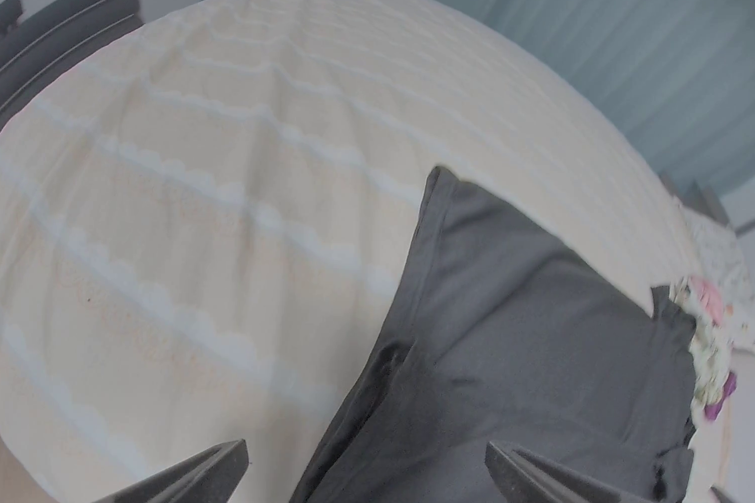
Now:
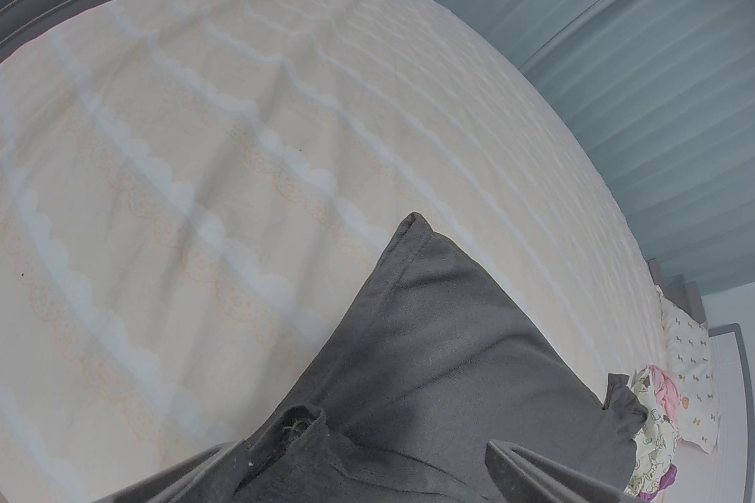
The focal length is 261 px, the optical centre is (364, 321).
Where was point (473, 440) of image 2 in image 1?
[546, 358]
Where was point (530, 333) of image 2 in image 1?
[568, 253]
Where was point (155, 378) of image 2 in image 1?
[251, 354]
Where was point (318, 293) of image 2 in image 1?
[378, 249]
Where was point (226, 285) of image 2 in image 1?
[295, 259]
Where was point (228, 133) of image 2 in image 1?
[252, 135]
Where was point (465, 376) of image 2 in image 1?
[523, 299]
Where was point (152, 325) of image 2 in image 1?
[237, 308]
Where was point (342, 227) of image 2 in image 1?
[380, 191]
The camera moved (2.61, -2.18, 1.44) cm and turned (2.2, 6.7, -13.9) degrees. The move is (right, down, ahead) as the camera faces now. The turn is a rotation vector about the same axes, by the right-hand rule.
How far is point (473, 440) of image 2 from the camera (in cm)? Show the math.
Match in image 1: (546, 358)
Lens distortion: too large to triangulate
Estimated depth ≈ 17.0 cm
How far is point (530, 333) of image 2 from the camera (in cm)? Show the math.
Match in image 1: (568, 253)
Lens distortion: too large to triangulate
Estimated depth ≈ 21.2 cm
